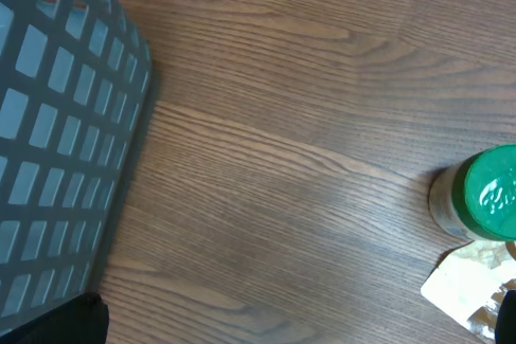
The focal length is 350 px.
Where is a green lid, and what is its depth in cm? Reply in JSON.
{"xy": [509, 188], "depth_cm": 22.7}
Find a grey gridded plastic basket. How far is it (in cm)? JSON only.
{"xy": [50, 56], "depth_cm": 19.5}
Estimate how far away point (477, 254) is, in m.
0.30
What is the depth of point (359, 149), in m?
0.33
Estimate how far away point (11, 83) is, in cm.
17.4
